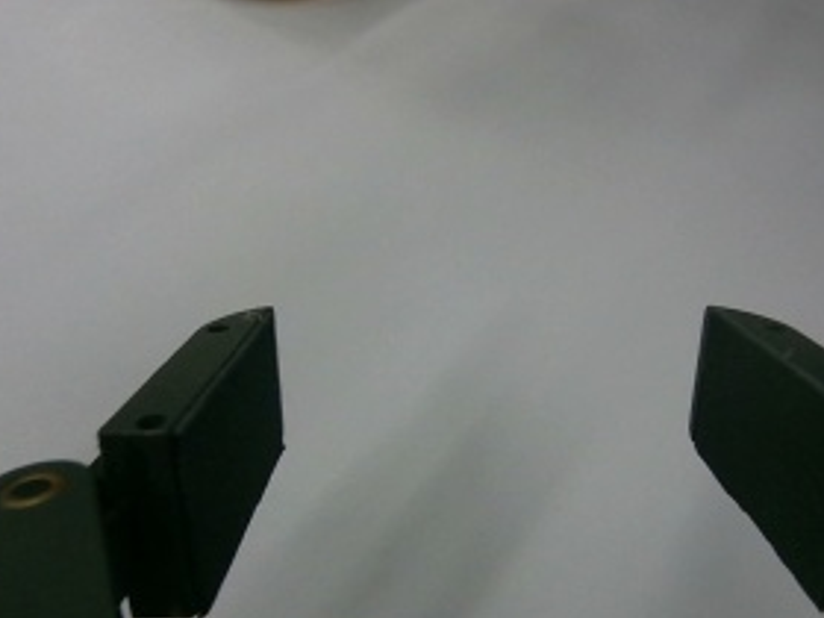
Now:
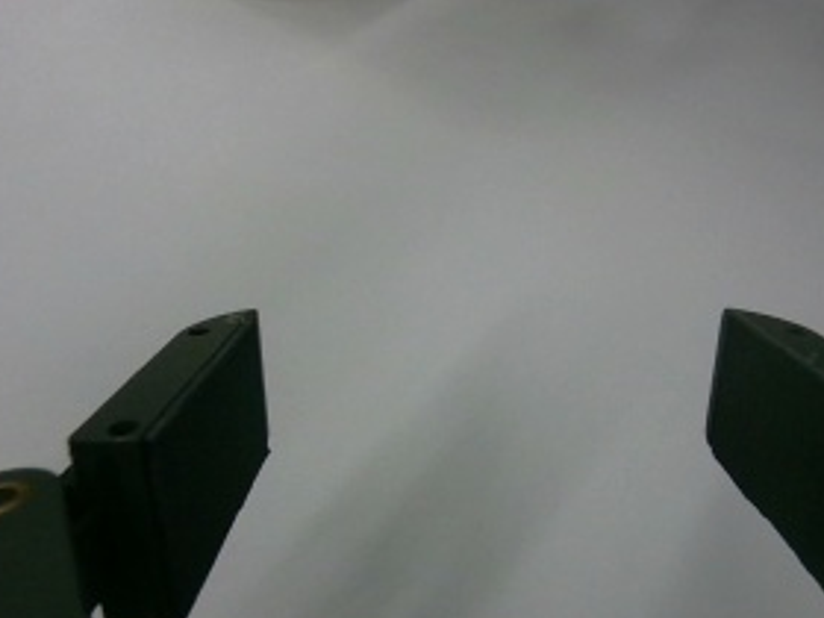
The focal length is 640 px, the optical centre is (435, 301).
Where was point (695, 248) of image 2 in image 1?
[692, 253]
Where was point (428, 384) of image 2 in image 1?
[424, 390]
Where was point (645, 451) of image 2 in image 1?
[640, 456]
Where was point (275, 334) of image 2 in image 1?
[274, 341]
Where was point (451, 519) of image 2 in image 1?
[446, 524]
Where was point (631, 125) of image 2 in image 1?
[628, 130]
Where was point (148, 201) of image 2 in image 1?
[150, 210]
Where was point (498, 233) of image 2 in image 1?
[495, 240]
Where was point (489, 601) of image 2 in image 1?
[484, 605]
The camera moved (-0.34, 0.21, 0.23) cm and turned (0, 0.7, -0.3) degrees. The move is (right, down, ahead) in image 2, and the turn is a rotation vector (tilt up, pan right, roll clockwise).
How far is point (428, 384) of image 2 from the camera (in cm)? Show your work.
In image 1: (424, 390)
Lens distortion: small
Without the rotation = (424, 390) rotated by (0, -0.7, 0.3) degrees = (416, 390)
Parallax in x = 416 - 428 = -12 px
Pixels from centre = 416 - 435 = -19 px
Depth = (focal length · move right - pixels from centre · move ahead) / parallax = (640 · (-0.34) - (-19) · 0.23) / (-12) = (-217.6 - (-4.37)) / (-12) = -213.23 / (-12) = 17.8 cm
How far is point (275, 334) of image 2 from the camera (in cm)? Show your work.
In image 1: (274, 341)
Lens distortion: small
Without the rotation = (274, 341) rotated by (0, -0.7, 0.3) degrees = (265, 340)
Parallax in x = 265 - 275 = -10 px
Pixels from centre = 265 - 435 = -170 px
Depth = (focal length · move right - pixels from centre · move ahead) / parallax = (640 · (-0.34) - (-170) · 0.23) / (-10) = (-217.6 - (-39.1)) / (-10) = -178.5 / (-10) = 17.9 cm
